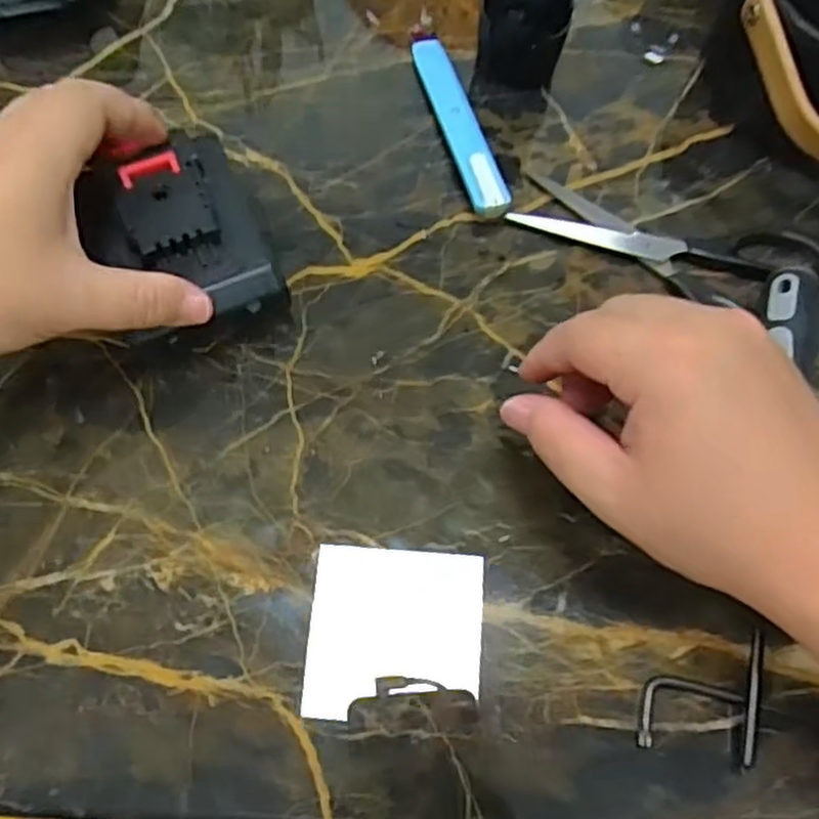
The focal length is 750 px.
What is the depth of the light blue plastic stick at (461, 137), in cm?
39.7
